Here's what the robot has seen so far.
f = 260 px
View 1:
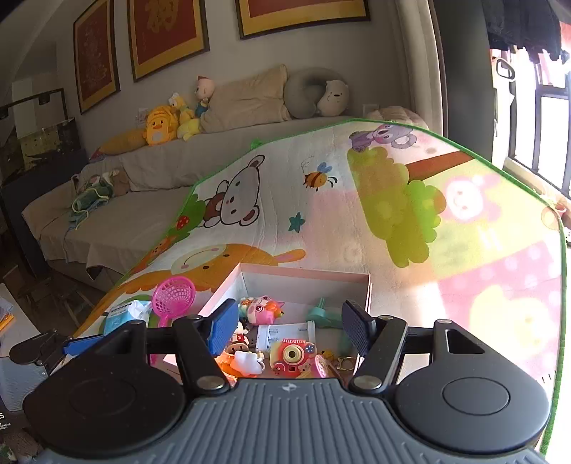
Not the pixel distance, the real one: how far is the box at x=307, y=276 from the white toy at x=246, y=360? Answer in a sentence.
The 3D distance between the box at x=307, y=276 and the white toy at x=246, y=360 comes to 15.0 cm.
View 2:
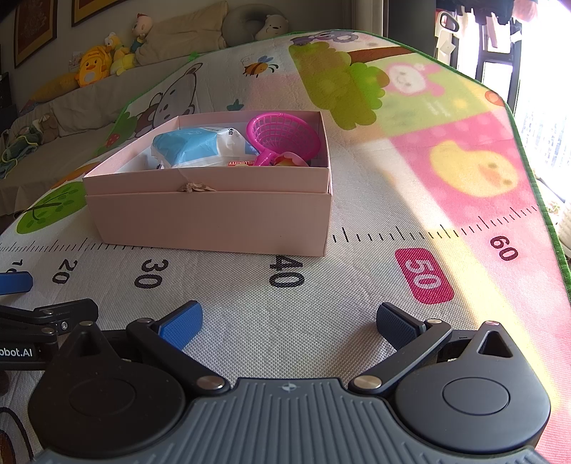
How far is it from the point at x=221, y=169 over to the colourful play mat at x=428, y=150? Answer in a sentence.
In the real scene, the point at x=221, y=169 and the colourful play mat at x=428, y=150 are separated by 29.0 cm, point to point.
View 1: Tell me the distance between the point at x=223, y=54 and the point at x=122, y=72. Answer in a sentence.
The point at x=223, y=54 and the point at x=122, y=72 are 93.3 cm apart.
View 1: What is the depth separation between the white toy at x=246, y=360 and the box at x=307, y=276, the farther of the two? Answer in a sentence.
Along the optical axis, the box at x=307, y=276 is offset behind the white toy at x=246, y=360 by 11.0 cm.
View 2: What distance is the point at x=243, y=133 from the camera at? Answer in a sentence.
The point at x=243, y=133 is at a depth of 31.7 cm.
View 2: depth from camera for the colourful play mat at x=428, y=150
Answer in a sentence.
The colourful play mat at x=428, y=150 appears at a camera distance of 31.1 cm.
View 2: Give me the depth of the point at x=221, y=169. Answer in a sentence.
From the lens, the point at x=221, y=169 is about 15.5 cm away.
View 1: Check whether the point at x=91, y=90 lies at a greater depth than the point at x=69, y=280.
yep
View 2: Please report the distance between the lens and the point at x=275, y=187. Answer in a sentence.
The camera is separated from the point at x=275, y=187 by 15.9 cm.
